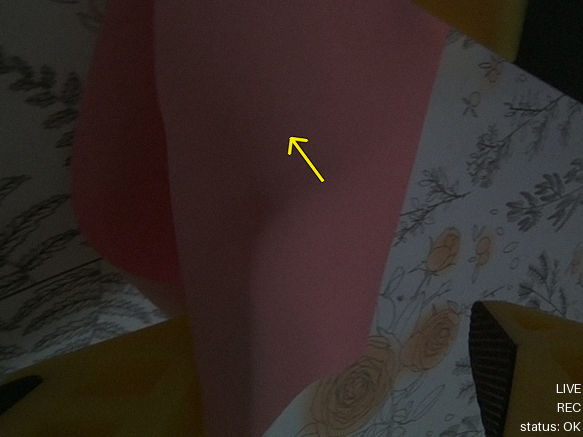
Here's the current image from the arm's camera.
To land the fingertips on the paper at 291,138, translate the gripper 0.018 meters left, 0.023 meters up and 0.039 meters forward.
